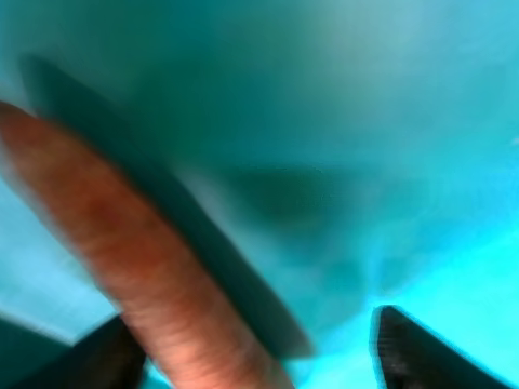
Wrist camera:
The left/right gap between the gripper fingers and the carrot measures 0.015 m left.
